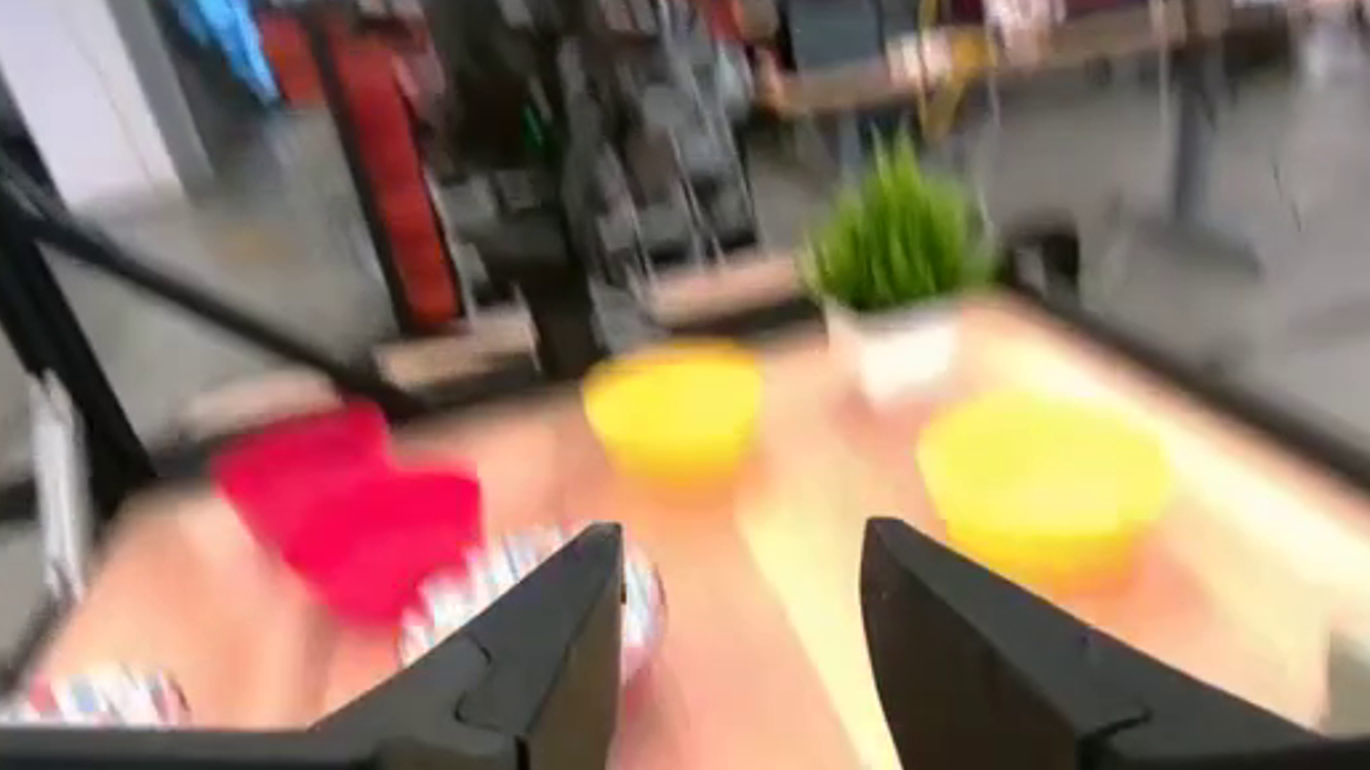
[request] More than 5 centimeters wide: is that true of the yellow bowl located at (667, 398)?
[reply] yep
